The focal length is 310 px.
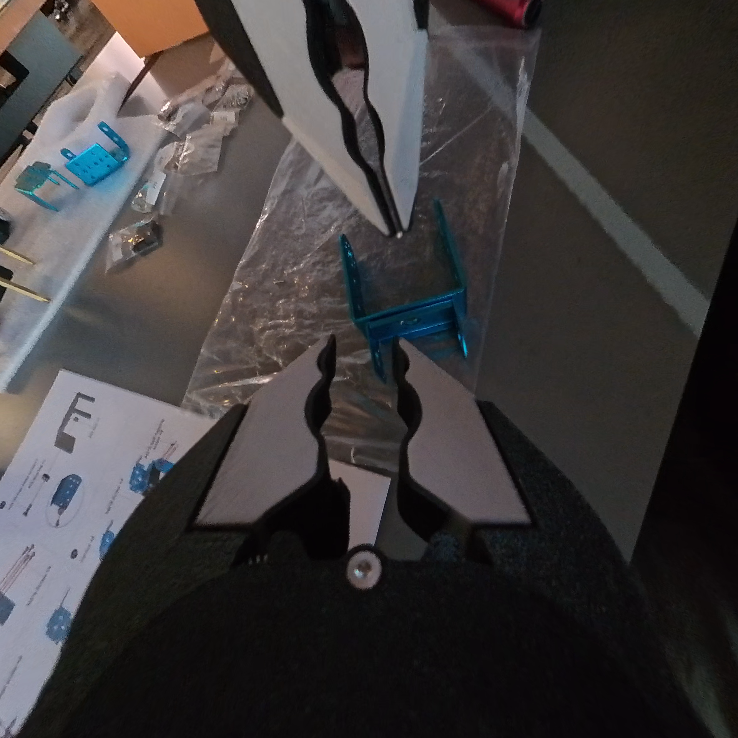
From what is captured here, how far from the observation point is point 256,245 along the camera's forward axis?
0.228 meters

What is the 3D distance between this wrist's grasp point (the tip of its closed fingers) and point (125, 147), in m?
0.381

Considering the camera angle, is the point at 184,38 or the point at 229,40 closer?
the point at 229,40

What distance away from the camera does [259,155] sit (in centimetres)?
26.2

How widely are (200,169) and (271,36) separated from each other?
205 mm

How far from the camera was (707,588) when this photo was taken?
0.345ft

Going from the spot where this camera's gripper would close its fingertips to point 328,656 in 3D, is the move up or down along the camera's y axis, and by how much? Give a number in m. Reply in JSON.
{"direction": "down", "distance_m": 0.054}

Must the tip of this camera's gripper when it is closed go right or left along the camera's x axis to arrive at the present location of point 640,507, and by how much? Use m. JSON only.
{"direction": "right", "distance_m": 0.103}

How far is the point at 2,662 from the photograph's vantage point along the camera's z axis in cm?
17.8

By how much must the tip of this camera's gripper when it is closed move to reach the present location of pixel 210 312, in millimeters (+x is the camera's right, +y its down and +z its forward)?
(-113, -26, 69)

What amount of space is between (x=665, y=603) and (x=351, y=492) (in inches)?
4.80

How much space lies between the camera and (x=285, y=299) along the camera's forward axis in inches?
8.00

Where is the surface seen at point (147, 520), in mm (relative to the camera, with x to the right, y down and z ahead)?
(-45, 31, 63)

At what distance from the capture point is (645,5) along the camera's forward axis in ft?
0.615

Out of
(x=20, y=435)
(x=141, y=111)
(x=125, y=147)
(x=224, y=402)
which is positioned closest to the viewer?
(x=224, y=402)

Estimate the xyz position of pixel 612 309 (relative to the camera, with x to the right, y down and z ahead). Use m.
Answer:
(0.111, -0.027, 0.142)

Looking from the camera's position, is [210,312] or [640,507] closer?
[640,507]

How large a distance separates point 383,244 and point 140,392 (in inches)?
7.72

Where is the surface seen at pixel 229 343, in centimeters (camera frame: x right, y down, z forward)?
(-9.3, -1.7, 20.7)

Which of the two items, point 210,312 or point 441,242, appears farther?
point 210,312

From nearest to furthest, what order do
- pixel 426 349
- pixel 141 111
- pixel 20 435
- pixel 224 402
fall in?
pixel 426 349 → pixel 224 402 → pixel 20 435 → pixel 141 111

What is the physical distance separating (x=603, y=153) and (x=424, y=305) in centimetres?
13.5

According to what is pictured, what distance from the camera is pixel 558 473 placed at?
0.073 m

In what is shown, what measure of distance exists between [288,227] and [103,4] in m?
0.420

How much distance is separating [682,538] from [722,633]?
0.028m

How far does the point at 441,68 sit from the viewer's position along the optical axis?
22.5 cm

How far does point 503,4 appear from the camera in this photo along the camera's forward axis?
212 millimetres
